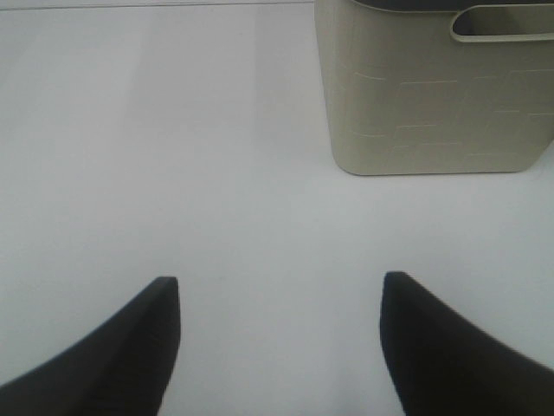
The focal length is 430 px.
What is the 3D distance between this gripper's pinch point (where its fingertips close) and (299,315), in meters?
0.258

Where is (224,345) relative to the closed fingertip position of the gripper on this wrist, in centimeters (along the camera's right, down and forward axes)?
(-4.3, 9.2, 23.3)

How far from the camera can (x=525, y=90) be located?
1.160 feet

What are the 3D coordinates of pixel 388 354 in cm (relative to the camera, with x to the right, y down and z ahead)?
(2.9, 4.2, 11.5)

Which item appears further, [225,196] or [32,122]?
[32,122]

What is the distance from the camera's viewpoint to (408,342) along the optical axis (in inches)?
3.98

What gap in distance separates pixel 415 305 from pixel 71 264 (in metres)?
0.377

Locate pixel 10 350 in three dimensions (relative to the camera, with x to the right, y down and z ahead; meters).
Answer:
(-0.215, 0.127, 0.352)

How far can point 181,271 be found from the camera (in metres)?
0.395

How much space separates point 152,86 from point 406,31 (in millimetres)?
358

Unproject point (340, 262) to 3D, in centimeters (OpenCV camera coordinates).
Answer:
(5.8, 6.3, 39.8)

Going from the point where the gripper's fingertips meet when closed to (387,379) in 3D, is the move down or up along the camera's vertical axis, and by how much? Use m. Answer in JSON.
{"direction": "down", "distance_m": 0.111}

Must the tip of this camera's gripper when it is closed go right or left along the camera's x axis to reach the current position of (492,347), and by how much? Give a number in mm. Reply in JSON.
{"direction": "right", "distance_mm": 40}

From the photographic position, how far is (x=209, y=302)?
37.6cm

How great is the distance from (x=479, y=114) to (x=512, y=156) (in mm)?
82

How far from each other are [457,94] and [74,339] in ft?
1.218

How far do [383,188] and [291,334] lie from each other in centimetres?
18.2

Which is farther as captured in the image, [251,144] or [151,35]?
[151,35]

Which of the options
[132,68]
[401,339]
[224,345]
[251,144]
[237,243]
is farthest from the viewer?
[132,68]

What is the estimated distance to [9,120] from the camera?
0.522 metres

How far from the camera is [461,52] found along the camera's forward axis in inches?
12.63

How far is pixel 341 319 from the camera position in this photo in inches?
14.36

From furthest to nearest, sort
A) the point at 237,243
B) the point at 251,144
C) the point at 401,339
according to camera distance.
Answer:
the point at 251,144 → the point at 237,243 → the point at 401,339

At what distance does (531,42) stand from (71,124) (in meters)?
0.473

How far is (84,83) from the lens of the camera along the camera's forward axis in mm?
564

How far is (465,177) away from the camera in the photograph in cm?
45.8
